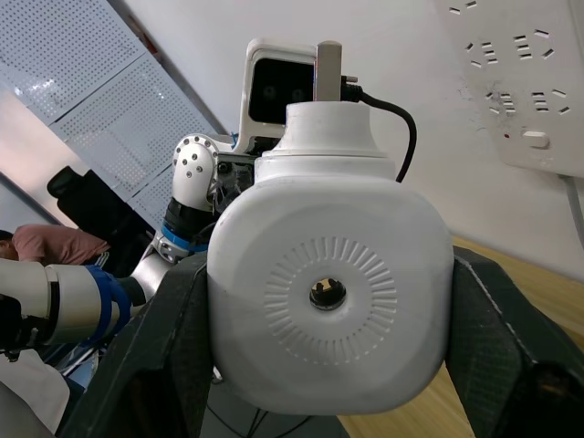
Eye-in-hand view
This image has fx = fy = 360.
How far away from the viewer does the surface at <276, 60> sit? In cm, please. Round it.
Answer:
It's about 21 cm away.
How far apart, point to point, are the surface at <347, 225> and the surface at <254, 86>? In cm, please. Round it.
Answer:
approx 16 cm
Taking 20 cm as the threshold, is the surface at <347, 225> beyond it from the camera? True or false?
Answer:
false
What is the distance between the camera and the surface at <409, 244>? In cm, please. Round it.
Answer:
The camera is 8 cm from the surface at <409, 244>.
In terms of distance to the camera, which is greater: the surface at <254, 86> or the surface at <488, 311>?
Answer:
The surface at <254, 86> is further away.
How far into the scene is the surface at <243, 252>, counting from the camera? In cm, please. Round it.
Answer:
8 cm, roughly.
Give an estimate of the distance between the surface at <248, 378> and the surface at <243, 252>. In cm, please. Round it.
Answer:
Around 3 cm.
